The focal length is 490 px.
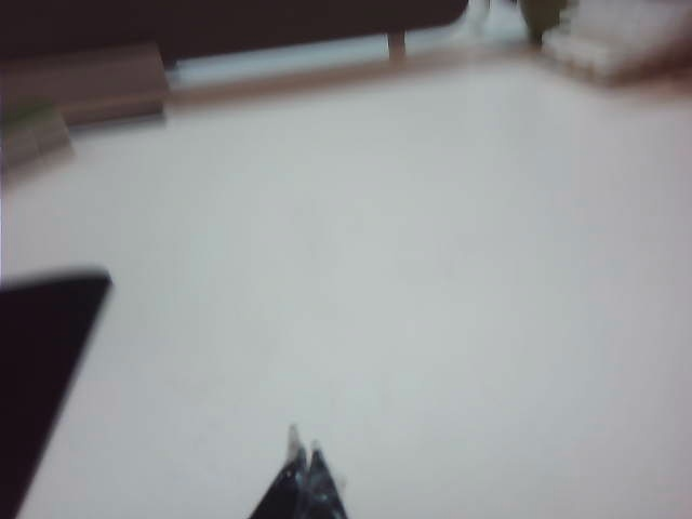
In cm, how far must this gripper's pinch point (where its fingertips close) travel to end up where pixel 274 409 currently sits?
15.4

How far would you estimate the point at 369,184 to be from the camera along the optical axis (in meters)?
0.409

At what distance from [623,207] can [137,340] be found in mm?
337

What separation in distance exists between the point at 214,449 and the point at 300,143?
1.070 feet

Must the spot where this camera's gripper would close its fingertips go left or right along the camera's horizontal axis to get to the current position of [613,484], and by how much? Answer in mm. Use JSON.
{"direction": "right", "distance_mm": 115}

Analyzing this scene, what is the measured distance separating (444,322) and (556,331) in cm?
5.9

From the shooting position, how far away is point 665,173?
0.388 meters

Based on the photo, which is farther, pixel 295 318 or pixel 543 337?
pixel 295 318

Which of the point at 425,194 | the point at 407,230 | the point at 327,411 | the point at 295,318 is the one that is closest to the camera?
the point at 327,411

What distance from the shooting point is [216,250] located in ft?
1.156

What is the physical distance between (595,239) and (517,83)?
0.303 meters

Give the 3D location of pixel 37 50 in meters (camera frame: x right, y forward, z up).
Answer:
(-0.381, 0.595, 0.252)

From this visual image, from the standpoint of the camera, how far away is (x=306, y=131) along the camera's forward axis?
0.507 metres

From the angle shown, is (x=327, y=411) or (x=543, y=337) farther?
(x=543, y=337)

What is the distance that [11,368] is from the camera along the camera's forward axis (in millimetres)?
272

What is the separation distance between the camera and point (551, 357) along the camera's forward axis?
25.5cm

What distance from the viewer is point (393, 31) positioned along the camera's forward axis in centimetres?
66.0

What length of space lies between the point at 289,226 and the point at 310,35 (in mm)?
384

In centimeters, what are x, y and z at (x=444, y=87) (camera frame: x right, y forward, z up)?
(10.9, 57.7, 20.0)

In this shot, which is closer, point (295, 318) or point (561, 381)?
point (561, 381)

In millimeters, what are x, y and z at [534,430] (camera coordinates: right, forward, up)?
(82, 223, -78)

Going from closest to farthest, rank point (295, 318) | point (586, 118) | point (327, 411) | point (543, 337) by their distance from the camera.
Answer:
point (327, 411) → point (543, 337) → point (295, 318) → point (586, 118)

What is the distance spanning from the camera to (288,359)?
0.874ft

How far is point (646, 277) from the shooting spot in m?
0.296

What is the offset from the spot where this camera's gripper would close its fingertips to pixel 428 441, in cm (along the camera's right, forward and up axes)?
(4.3, 12.6, -4.6)

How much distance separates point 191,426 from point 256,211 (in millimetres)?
192

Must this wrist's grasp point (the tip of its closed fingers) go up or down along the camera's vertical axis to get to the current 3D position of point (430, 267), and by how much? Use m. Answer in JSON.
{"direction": "up", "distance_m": 0.031}
